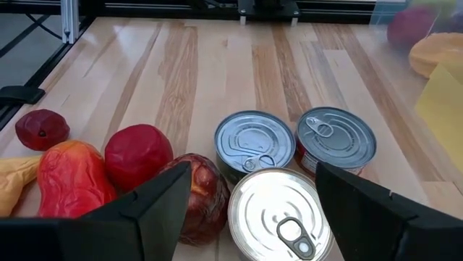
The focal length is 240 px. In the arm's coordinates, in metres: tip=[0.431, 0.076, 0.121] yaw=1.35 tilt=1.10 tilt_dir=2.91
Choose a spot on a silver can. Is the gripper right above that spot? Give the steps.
Silver can: at (281, 218)
Going straight down, the gripper lands at: (244, 238)
Offset right in the picture ≈ 0.031 m
Offset up in the picture ≈ 0.016 m
Picture right, in the arm's axes = (cos(yaw), sin(yaw)) = (cos(1.35), sin(1.35)) = (0.219, 0.976)
Picture up, in the arm's axes = (-sin(yaw), cos(yaw)) = (-0.976, 0.219)
Move = offset right * picture right + offset up * picture up = 0.031 * (0.219, 0.976) + 0.016 * (-0.976, 0.219) = (-0.009, 0.034) m
New position = tip + move = (0.431, 0.076) + (-0.009, 0.034) = (0.422, 0.110) m
Length of the move = sqrt((-0.009)^2 + 0.034^2) = 0.035 m
Lined up (within 0.02 m)? 0.035 >= 0.02, so no
